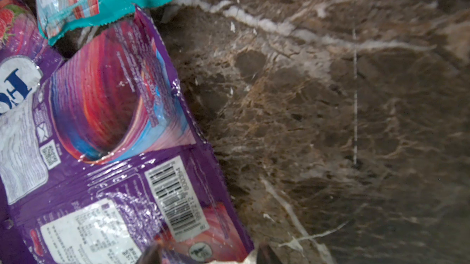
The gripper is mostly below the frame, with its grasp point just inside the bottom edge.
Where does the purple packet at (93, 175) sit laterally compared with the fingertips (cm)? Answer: 5 to the left
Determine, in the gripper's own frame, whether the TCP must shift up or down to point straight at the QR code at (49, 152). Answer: up
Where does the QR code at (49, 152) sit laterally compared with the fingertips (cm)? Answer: 8 to the left
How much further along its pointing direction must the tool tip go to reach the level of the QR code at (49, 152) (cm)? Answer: 3
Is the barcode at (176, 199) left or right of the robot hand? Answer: left
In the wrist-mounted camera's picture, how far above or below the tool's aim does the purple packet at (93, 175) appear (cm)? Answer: 3 up
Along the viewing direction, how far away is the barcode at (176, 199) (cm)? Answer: 10
